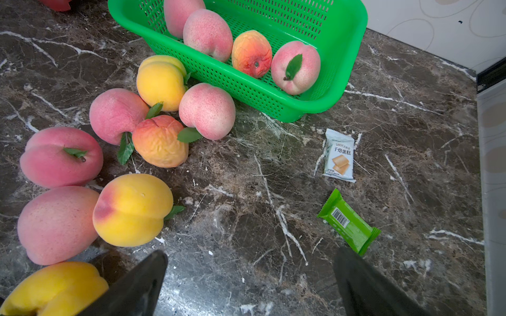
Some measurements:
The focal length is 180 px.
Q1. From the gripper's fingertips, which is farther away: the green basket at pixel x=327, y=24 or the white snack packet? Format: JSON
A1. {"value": "green basket"}

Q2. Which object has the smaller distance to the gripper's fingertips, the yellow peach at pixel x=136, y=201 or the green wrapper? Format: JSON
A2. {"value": "yellow peach"}

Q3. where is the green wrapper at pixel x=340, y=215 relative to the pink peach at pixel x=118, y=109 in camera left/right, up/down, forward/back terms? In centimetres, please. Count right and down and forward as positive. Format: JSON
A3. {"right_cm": 31.1, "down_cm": 14.2, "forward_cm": 2.9}

